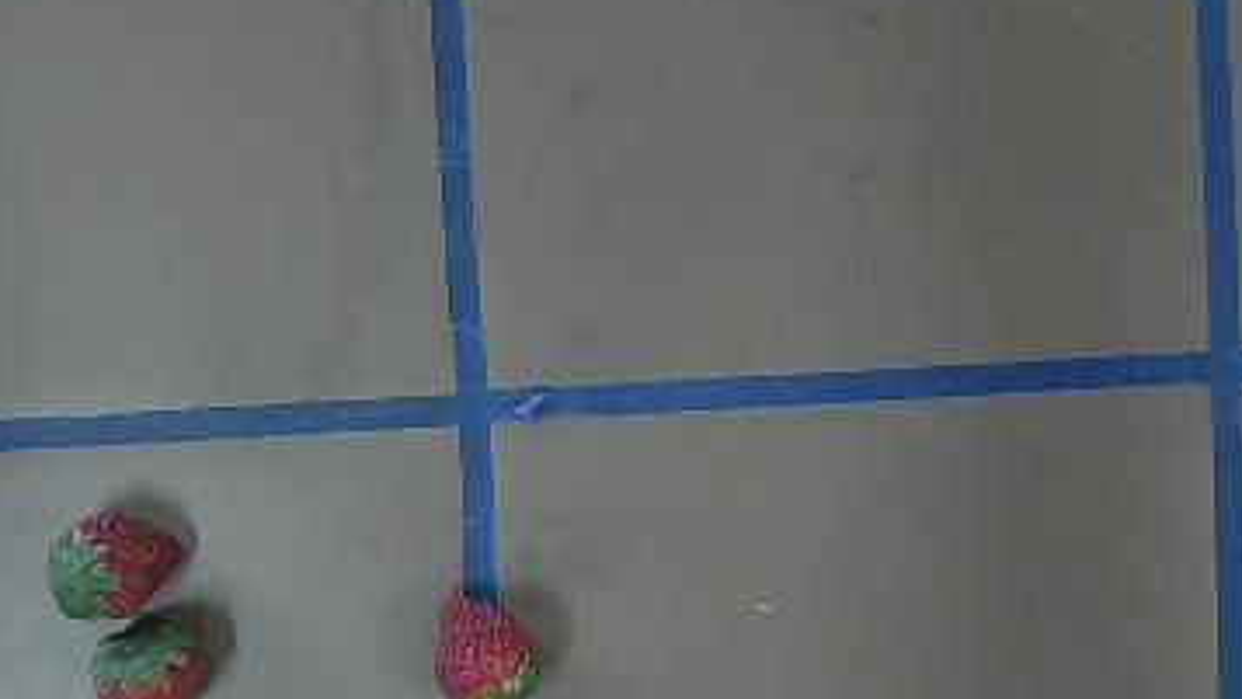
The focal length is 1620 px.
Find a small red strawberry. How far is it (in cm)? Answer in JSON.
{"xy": [113, 565], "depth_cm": 47.8}
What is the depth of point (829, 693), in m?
0.512
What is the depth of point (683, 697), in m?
0.512
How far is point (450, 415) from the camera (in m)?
0.507
